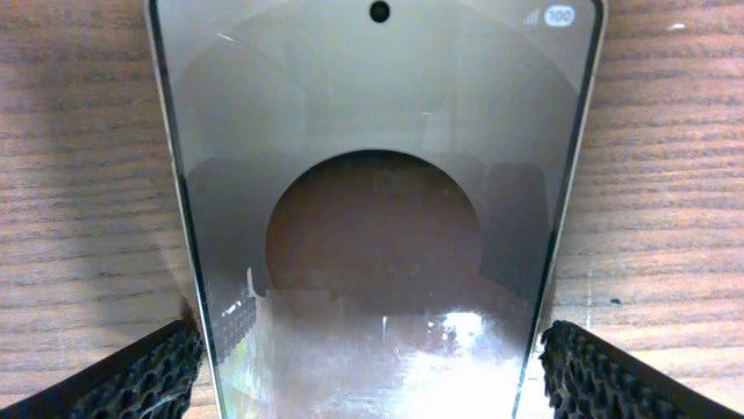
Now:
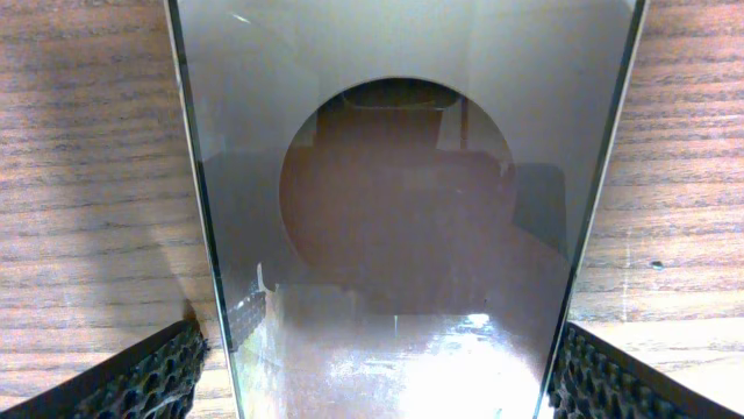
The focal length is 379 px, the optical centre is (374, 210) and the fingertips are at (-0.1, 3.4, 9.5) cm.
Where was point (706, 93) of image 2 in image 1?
[651, 153]
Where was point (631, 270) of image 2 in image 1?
[593, 307]
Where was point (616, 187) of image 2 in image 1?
[576, 235]
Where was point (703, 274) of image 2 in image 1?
[658, 309]
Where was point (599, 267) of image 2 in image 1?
[563, 305]
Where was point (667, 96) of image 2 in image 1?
[618, 155]
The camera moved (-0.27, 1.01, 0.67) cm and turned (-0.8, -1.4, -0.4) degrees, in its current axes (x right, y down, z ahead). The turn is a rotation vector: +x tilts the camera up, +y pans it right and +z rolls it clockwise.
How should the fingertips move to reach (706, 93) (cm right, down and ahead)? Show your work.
Same point in image 1: (651, 153)
Lens distortion: small
With the camera's turn undone = (651, 153) rotated by (0.8, 1.4, 0.4) degrees = (667, 148)
Disparity in y = 148 - 93 = 55 px
Pixels from centre = 148 - 210 = -62 px
Depth = (focal length * move down - pixels from centre * move ahead) / disparity = (379 * 1.01 - (-62) * 0.67) / 55 = (382.79 - (-41.54)) / 55 = 424.33 / 55 = 7.7 cm
Right of the camera = (x - centre x) * depth / focal length = (706 - 374) * 7.7 / 379 = 6.7 cm
Down from the camera = (y - centre y) * depth / focal length = (93 - 210) * 7.7 / 379 = -2.4 cm
From the fingertips = (right, down, depth) - fingertips = (6.7, -2.4, 7.7) - (-0.1, 3.4, 9.5) = (6.8, -5.8, -1.8) cm
Between the fingers? no
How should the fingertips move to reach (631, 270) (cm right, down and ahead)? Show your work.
Same point in image 1: (593, 307)
Lens distortion: small
With the camera's turn undone = (593, 307) rotated by (0.8, 1.4, 0.4) degrees = (604, 304)
Disparity in y = 304 - 270 = 34 px
Pixels from centre = 304 - 210 = 94 px
Depth = (focal length * move down - pixels from centre * move ahead) / disparity = (379 * 1.01 - 94 * 0.67) / 34 = (382.79 - 62.98) / 34 = 319.81 / 34 = 9.4 cm
Right of the camera = (x - centre x) * depth / focal length = (631 - 374) * 9.4 / 379 = 6.4 cm
Down from the camera = (y - centre y) * depth / focal length = (270 - 210) * 9.4 / 379 = 1.5 cm
From the fingertips = (right, down, depth) - fingertips = (6.4, 1.5, 9.4) - (-0.1, 3.4, 9.5) = (6.5, -1.9, -0.1) cm
Between the fingers? no
